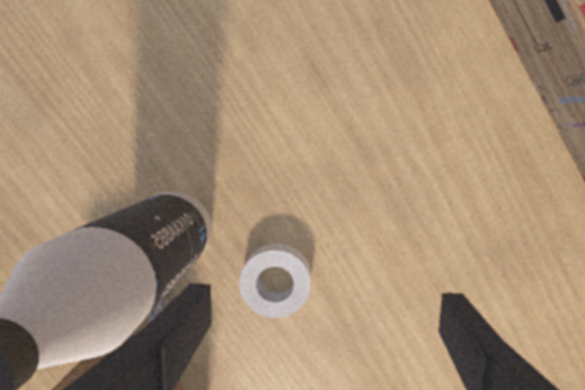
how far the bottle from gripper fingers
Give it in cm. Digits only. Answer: 11.7
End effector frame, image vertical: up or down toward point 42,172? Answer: up
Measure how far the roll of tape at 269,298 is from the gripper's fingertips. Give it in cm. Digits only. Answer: 21.2
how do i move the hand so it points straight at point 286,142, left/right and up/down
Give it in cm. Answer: left by 3.7 and up by 4.3
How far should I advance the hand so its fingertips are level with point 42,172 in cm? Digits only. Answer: 19.4
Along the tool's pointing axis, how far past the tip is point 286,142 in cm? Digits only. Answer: 20.3
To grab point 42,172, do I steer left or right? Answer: left
